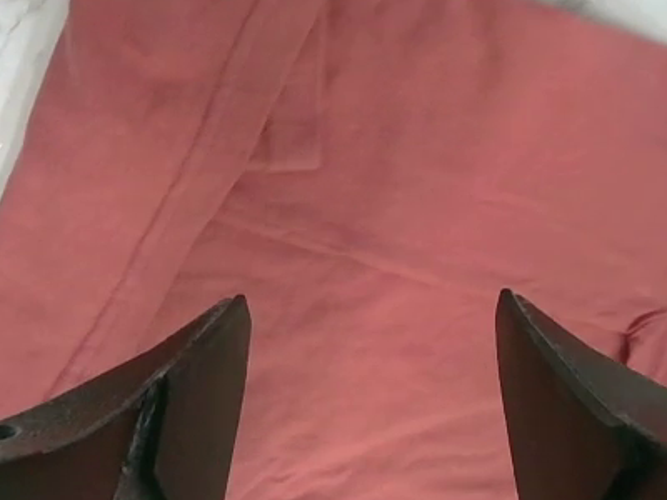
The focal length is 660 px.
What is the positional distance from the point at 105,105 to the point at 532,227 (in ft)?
0.620

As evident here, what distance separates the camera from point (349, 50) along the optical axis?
0.783 feet

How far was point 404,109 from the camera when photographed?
0.255m

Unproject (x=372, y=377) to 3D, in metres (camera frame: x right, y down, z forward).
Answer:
(0.018, 0.059, 0.305)

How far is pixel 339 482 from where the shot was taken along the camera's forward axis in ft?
1.070

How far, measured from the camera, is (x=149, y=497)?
0.092 metres

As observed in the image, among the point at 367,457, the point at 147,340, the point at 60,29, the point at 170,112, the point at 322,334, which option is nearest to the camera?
the point at 60,29

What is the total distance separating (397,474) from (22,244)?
21.1 cm

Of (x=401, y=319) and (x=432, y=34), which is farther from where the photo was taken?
(x=401, y=319)

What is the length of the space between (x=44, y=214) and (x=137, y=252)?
0.112 ft

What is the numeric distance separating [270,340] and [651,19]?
0.708 ft

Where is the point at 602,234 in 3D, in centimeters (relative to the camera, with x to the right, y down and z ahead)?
(13.3, -0.8, 31.3)

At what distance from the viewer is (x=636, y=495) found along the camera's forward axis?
7.2 centimetres

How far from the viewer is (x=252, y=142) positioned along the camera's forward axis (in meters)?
0.241

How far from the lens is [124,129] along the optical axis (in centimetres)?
22.6

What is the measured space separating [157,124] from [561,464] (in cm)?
17.8

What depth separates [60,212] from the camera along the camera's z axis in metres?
0.232

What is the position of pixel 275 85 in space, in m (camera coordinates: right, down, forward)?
(-0.021, -0.059, 0.236)

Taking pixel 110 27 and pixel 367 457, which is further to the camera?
pixel 367 457

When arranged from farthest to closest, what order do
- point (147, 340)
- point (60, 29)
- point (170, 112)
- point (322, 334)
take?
point (322, 334)
point (147, 340)
point (170, 112)
point (60, 29)

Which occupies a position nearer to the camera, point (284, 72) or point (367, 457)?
point (284, 72)

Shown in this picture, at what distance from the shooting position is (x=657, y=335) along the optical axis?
1.138ft

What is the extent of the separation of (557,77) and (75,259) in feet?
0.671
